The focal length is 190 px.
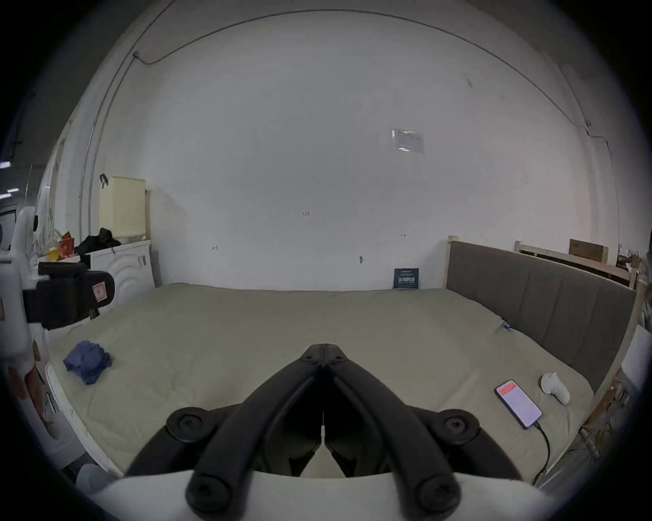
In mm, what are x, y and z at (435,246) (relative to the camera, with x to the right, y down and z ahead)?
(733, -95, 1155)

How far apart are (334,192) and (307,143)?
366 mm

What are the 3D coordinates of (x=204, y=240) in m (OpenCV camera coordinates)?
(-0.840, -0.138, 1.168)

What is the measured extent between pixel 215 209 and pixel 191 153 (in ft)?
1.75

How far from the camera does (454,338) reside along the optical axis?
0.55 metres

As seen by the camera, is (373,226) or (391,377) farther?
(373,226)

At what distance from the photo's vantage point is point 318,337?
2.100 ft

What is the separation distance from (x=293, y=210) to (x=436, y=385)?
1094 millimetres

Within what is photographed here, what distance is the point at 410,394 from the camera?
36.2 centimetres

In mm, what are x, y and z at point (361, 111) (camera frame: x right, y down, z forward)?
(231, -986, 1008)

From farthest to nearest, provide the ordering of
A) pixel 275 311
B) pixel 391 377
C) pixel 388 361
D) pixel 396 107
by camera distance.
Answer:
pixel 396 107 > pixel 275 311 > pixel 388 361 > pixel 391 377

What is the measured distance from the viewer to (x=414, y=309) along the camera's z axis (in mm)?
821

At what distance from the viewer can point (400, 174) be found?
1.08 metres

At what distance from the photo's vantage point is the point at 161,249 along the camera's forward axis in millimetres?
1181

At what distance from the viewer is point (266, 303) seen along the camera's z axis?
3.118 feet

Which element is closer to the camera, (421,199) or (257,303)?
(257,303)

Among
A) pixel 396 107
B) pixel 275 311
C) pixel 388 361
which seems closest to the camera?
pixel 388 361

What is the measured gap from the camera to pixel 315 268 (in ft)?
3.90

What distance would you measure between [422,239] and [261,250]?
1.04 metres

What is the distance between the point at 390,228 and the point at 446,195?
0.48m

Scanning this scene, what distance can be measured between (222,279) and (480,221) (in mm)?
1906

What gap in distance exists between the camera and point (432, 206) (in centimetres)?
111.2

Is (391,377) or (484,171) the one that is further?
(484,171)
